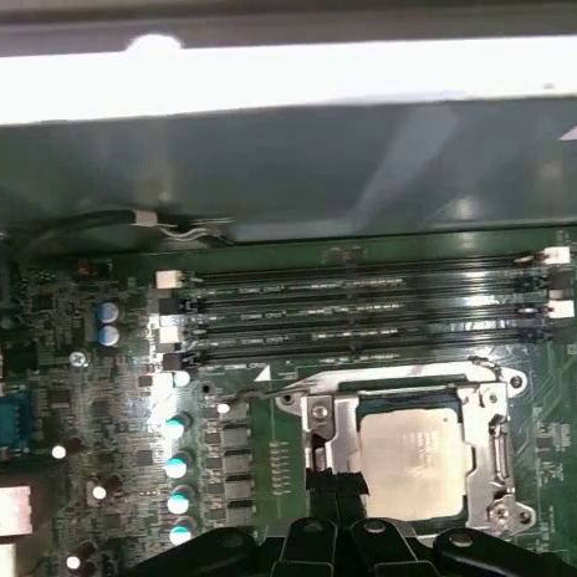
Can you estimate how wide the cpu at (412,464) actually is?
Approx. 1.7in

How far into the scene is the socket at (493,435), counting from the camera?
Approx. 7.8in

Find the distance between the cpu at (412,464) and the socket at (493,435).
Approx. 1.4in

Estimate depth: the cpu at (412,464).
Approx. 7.6in

